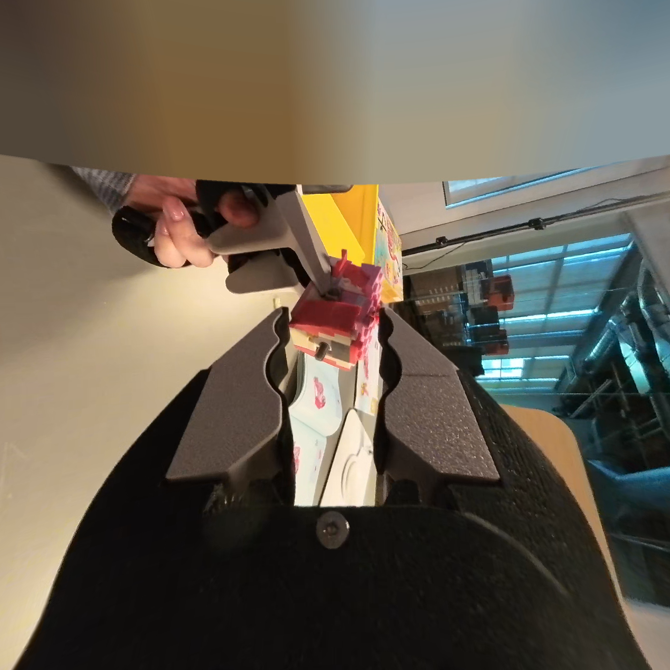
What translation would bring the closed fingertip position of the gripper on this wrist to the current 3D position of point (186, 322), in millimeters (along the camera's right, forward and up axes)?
(-139, 112, -2)

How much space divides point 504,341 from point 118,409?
5.591 metres

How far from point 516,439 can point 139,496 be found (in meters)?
0.087

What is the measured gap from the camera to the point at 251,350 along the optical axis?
4.05 inches

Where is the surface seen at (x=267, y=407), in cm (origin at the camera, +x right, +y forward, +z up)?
(-1.9, 8.0, -2.0)

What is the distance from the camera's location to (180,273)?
26.3 cm

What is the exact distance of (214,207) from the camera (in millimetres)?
162

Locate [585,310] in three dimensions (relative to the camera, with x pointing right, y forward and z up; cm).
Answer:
(431.6, 485.2, 43.1)

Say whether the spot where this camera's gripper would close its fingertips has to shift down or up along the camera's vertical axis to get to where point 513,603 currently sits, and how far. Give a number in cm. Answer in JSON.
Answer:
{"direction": "down", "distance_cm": 5.4}

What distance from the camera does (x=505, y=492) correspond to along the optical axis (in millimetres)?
59

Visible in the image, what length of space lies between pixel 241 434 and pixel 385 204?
382.3 centimetres

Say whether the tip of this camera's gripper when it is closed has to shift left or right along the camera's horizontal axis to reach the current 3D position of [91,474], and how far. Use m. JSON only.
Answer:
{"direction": "left", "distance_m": 0.165}

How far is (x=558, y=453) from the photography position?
0.465 meters

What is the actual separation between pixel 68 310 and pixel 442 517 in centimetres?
24.6

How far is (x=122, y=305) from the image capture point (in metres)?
0.218

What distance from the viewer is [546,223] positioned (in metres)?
0.926

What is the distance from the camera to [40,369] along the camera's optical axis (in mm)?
174

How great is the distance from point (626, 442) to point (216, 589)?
6.585m

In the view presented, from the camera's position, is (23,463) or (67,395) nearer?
(23,463)

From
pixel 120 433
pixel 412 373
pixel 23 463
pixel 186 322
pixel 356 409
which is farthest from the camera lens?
pixel 356 409

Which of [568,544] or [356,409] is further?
[356,409]

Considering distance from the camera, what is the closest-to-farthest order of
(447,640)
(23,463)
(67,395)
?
(447,640) < (23,463) < (67,395)

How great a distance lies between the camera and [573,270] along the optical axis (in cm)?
414.7

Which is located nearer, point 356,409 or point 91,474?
point 91,474

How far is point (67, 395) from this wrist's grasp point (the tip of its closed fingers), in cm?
18.5

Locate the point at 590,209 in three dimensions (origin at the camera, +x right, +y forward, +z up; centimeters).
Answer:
(79.8, 87.6, 39.2)

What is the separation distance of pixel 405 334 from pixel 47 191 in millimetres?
247
